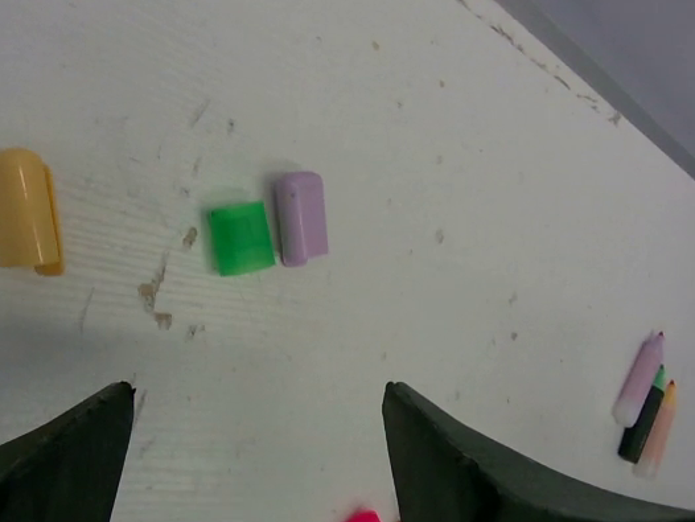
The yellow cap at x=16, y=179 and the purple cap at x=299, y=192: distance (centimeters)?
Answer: Best guess: 11.6 centimeters.
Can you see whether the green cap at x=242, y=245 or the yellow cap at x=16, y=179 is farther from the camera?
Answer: The green cap, by depth.
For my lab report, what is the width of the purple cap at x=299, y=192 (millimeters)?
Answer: I'd put it at 21 millimeters.
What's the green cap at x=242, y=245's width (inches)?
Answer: I'd say 1.0 inches.
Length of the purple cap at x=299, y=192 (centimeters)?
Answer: 4.1 centimeters.
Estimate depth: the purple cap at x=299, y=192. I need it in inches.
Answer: I'd estimate 9.3 inches.
